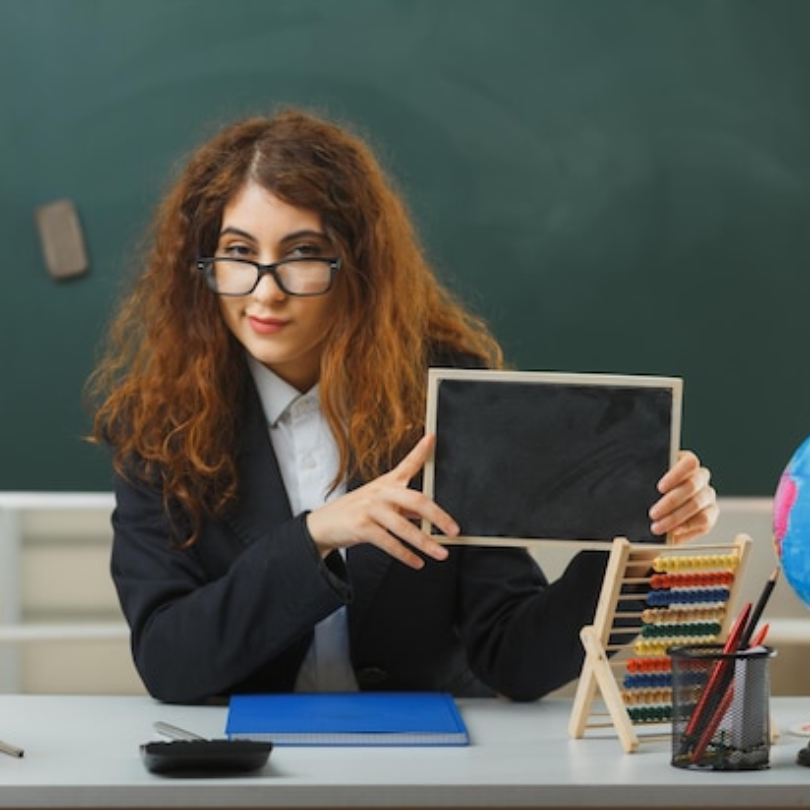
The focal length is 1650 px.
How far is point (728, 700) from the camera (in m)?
1.573
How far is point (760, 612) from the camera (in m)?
1.617
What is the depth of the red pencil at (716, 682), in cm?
157.1
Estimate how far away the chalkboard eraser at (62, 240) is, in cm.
359.4
